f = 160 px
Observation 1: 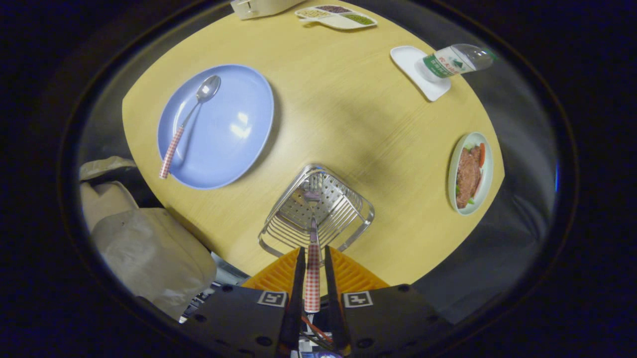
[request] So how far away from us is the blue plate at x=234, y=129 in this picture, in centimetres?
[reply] 19.8 cm
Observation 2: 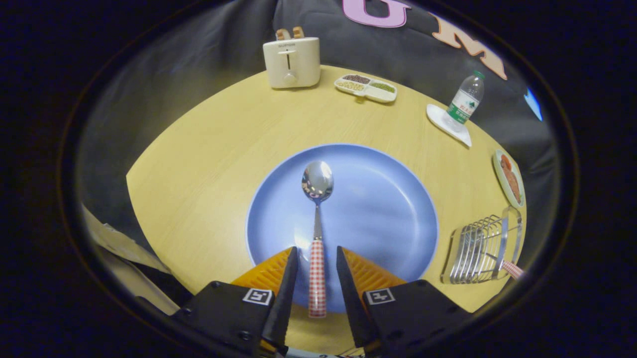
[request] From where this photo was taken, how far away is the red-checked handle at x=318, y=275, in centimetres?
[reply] 12.0 cm
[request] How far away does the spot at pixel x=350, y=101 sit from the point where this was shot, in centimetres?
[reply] 30.9 cm
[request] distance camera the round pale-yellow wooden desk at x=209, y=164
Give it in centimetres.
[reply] 21.9 cm
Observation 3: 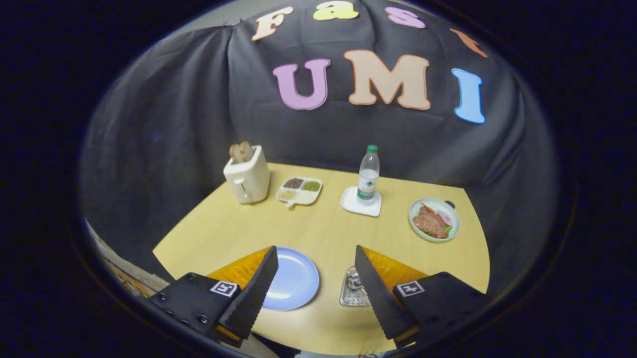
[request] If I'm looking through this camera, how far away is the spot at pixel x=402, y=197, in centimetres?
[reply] 56.0 cm
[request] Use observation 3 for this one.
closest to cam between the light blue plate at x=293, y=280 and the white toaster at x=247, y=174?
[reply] the light blue plate
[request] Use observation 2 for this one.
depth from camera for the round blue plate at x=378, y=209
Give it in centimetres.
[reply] 18.3 cm
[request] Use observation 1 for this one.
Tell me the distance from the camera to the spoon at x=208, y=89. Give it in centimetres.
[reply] 16.2 cm
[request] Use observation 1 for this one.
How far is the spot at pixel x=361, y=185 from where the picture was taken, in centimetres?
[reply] 25.1 cm
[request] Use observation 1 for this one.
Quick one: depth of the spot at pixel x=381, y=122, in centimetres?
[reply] 22.2 cm
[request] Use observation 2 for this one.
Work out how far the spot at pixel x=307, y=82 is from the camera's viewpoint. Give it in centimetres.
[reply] 31.3 cm
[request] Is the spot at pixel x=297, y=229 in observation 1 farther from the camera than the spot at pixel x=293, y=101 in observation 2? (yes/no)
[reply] no
